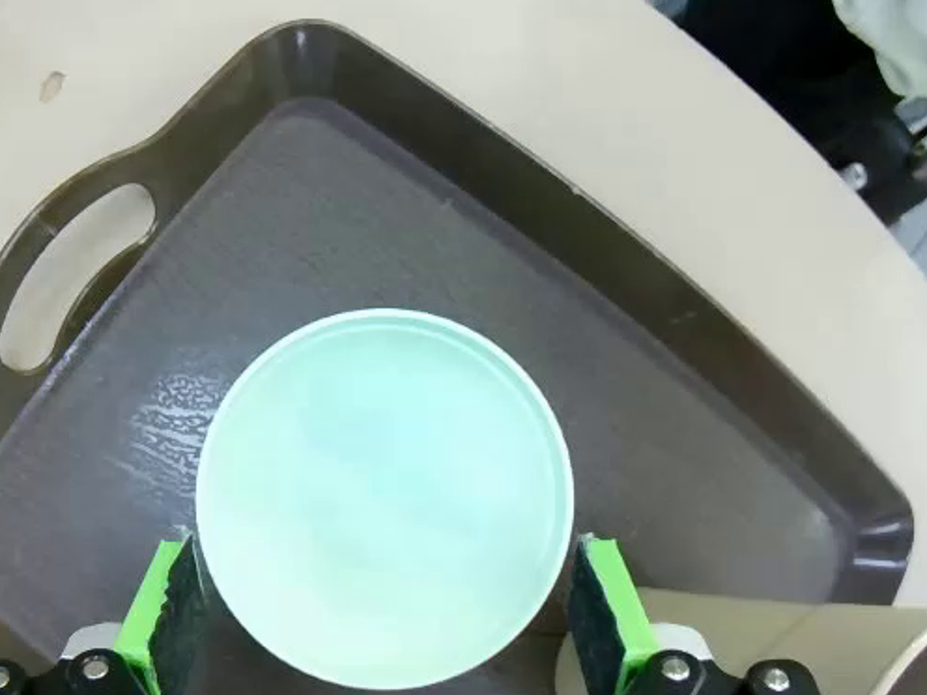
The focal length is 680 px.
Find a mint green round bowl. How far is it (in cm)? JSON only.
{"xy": [387, 468], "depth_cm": 21.8}
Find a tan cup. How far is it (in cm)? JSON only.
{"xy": [884, 664], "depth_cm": 9.8}
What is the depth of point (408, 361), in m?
0.208
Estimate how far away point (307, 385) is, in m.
0.204
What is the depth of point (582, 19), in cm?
29.9
